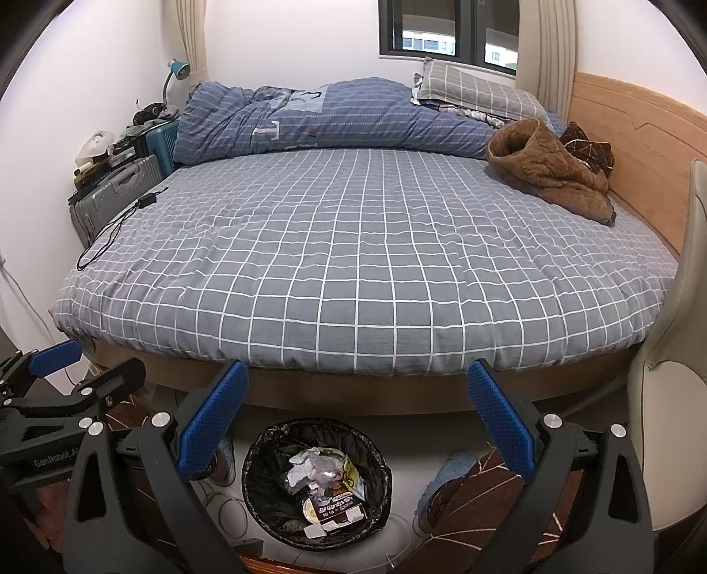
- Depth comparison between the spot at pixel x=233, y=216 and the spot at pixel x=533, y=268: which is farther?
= spot at pixel x=233, y=216
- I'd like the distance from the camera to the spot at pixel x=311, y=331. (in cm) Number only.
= 34.9
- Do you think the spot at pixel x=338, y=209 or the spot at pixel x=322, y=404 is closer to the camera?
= spot at pixel x=322, y=404
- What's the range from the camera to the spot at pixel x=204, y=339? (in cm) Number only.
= 35.5
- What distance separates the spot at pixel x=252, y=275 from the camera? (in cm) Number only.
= 41.4
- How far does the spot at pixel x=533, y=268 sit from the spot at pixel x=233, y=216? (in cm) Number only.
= 64.3
